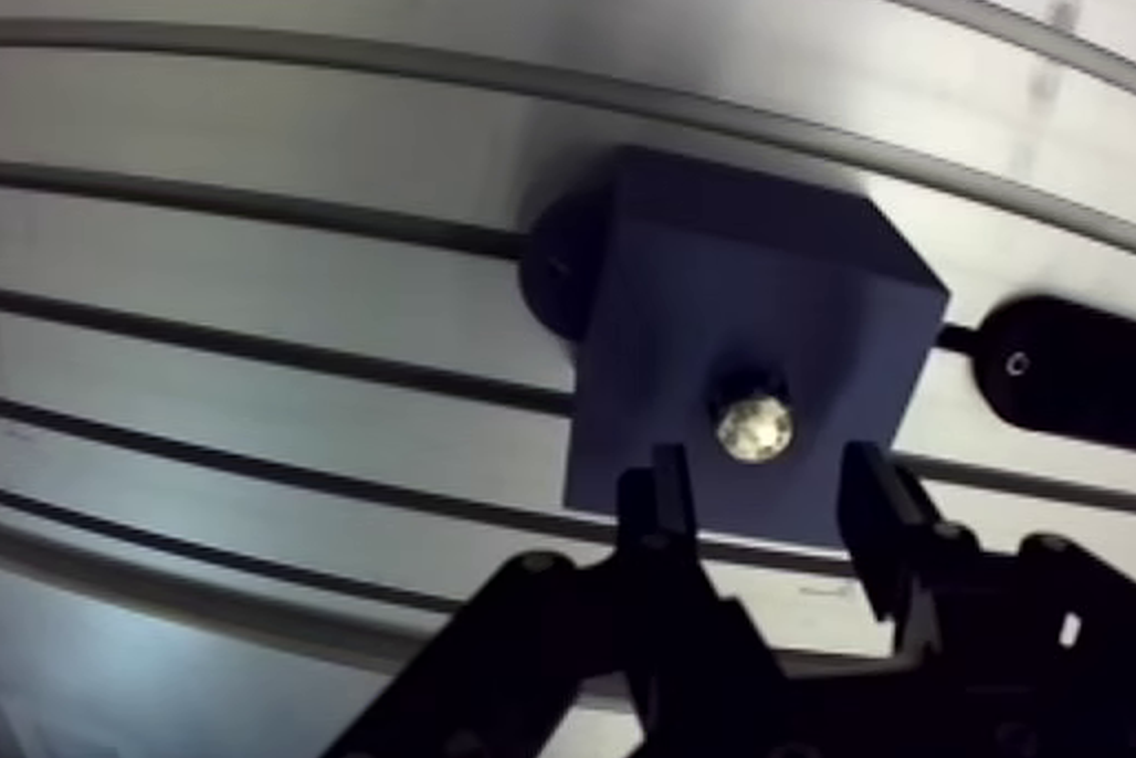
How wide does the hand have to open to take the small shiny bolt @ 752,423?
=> 0.017 m.
